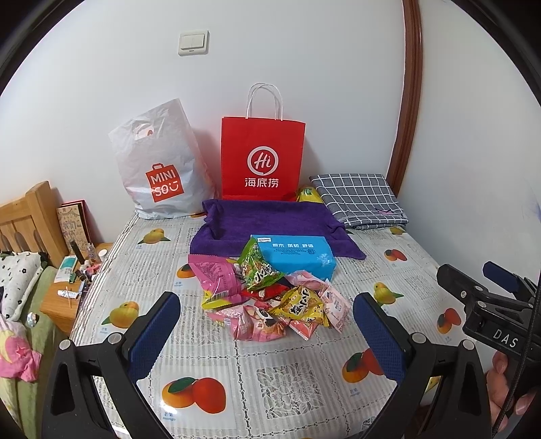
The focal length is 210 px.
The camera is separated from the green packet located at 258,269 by 0.299 metres.
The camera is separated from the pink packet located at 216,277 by 0.323 metres.
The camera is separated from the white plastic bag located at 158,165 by 0.458 metres.
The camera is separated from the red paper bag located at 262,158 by 0.542 metres.
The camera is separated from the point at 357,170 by 0.736 metres.
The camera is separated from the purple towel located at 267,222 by 0.565 metres.
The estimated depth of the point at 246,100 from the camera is 0.532 metres.
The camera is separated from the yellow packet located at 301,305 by 0.271 metres.
